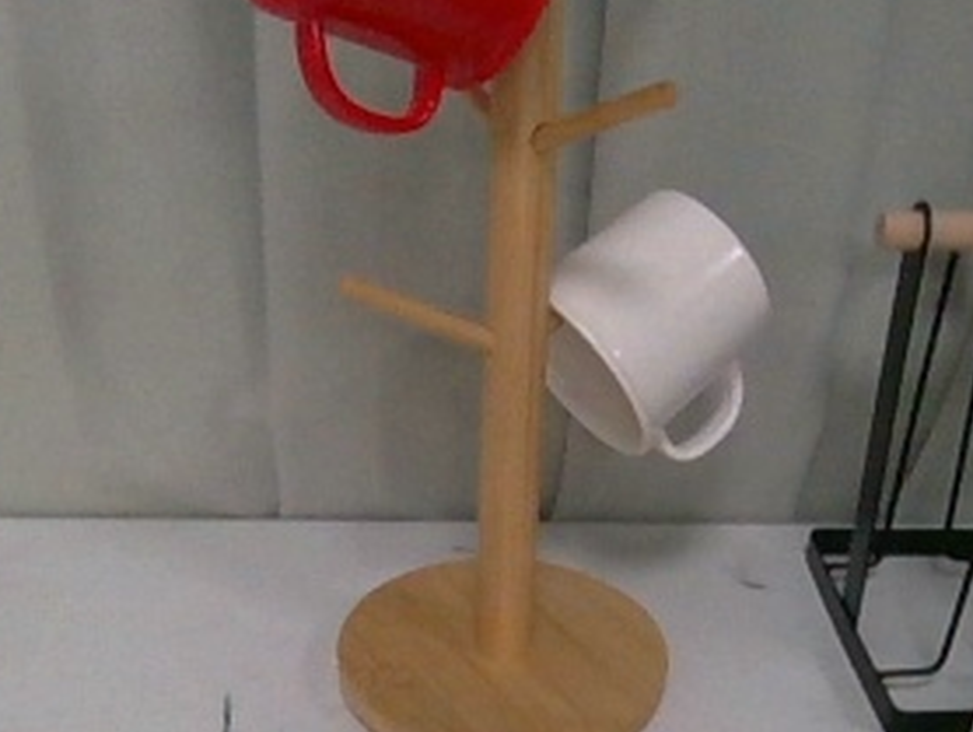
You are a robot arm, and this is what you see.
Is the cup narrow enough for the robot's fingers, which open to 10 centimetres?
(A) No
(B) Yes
B
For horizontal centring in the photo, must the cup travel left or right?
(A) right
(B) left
B
